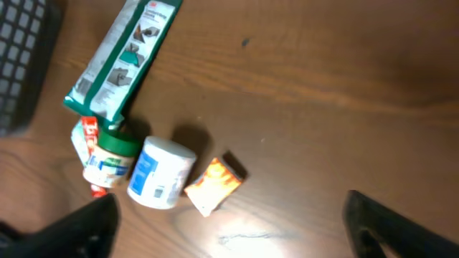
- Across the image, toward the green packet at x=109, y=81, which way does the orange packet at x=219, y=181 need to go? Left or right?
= left
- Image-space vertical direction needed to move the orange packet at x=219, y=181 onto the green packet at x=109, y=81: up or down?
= up
